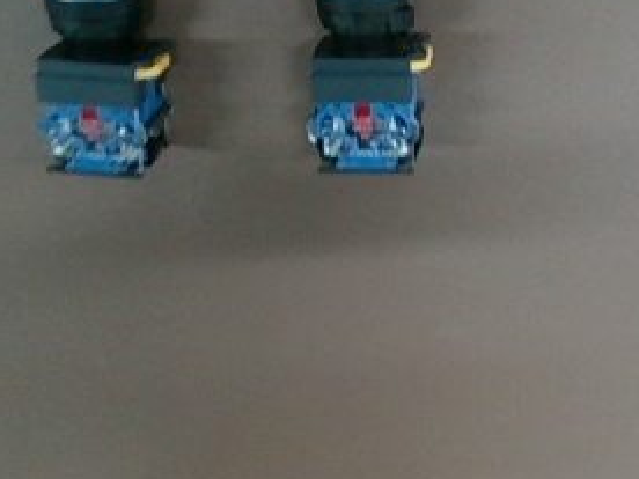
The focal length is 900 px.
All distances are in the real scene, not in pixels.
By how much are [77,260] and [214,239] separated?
55mm

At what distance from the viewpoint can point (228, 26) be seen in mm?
319

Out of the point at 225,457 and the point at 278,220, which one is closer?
the point at 278,220

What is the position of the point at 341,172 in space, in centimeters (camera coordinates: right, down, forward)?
(0.8, -2.3, 30.4)

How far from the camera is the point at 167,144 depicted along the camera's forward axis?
341 millimetres

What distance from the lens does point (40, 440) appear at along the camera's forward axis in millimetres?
411

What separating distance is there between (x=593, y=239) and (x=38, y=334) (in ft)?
0.741

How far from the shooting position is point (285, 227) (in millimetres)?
348

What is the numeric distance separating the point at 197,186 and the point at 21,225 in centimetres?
7.2

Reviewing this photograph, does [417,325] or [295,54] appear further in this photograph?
[417,325]

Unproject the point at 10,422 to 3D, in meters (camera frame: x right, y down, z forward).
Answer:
(-0.128, 0.077, 0.410)

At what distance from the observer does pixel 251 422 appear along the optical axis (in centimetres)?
38.9

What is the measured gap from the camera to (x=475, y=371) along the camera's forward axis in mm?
360

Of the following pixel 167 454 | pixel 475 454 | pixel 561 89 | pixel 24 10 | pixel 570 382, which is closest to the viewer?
pixel 561 89

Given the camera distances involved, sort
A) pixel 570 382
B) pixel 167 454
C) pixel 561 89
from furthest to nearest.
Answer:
pixel 167 454, pixel 570 382, pixel 561 89

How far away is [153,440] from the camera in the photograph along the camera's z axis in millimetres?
402

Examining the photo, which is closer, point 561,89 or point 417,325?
point 561,89

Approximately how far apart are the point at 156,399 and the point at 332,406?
0.241ft

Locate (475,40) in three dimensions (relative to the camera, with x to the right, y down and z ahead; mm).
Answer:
(54, -69, 303)

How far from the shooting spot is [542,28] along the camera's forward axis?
297 millimetres

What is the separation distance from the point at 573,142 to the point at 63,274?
204 mm

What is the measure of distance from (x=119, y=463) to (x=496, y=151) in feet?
0.709

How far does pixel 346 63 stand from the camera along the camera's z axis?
0.286 meters
